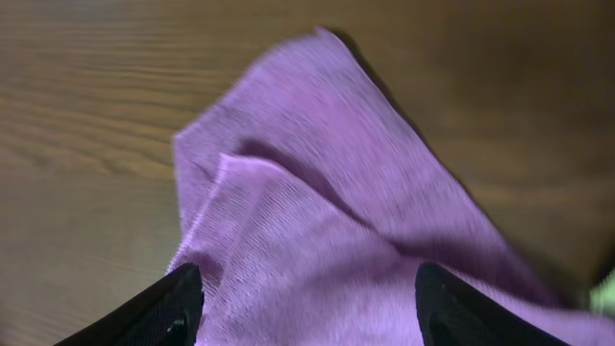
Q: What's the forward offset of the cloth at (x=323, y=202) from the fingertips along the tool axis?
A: Roughly 5 inches.
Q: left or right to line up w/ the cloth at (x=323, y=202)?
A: Hmm, right.
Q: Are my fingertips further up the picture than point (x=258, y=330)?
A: Yes.
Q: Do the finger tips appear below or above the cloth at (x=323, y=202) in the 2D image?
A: The finger tips appear below the cloth at (x=323, y=202) in the 2D image.
